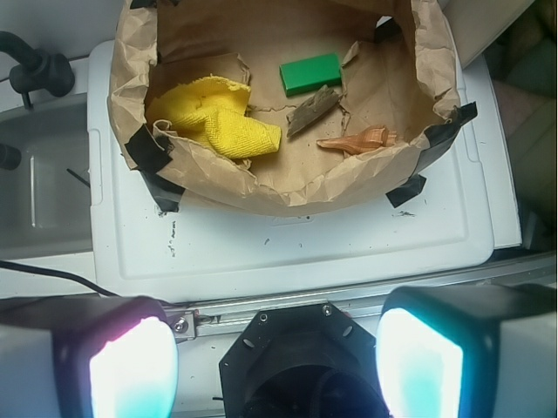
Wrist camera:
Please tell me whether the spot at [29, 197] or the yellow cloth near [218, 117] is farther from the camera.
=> The spot at [29, 197].
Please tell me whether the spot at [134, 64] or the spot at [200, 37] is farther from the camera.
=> The spot at [200, 37].
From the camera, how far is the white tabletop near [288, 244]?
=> 0.285 m.
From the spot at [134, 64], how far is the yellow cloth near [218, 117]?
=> 0.085 m.
